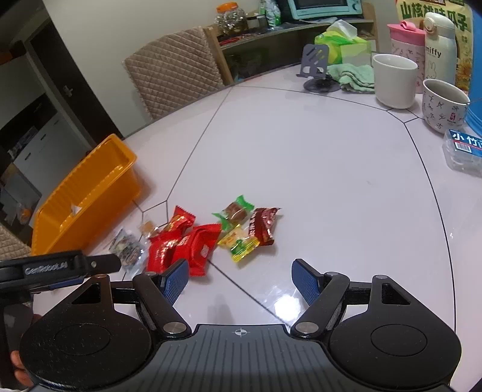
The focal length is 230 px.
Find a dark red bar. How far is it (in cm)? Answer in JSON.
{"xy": [264, 225], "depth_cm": 22.8}
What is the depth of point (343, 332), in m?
0.052
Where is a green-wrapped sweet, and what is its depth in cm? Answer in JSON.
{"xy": [235, 210], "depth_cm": 25.3}
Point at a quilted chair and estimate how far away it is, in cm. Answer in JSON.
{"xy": [172, 75], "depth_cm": 95.1}
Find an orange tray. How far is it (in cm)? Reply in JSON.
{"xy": [90, 181], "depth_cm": 42.7}
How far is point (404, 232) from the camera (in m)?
0.187
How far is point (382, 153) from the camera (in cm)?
25.6
